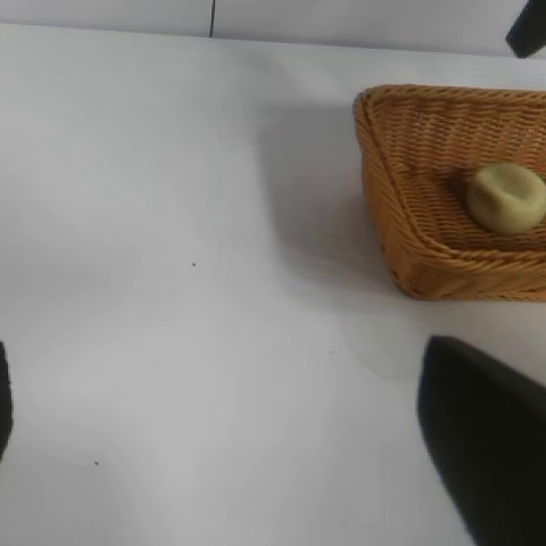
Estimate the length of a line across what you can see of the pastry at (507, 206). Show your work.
True size ≈ 6.2 cm
Edges: (507, 163), (507, 234)
Size in the image = 234 - 163 = 71 px
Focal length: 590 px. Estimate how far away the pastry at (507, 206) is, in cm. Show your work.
Depth = focal length * true size / size in the image = 590 * 6.2 / 71 = 51.5 cm
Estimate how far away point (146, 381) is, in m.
0.38
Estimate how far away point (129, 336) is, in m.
0.40
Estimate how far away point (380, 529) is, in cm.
33.2
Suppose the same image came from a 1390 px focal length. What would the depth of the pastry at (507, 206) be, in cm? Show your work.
Depth = focal length * true size / size in the image = 1390 * 6.2 / 71 = 121.4 cm
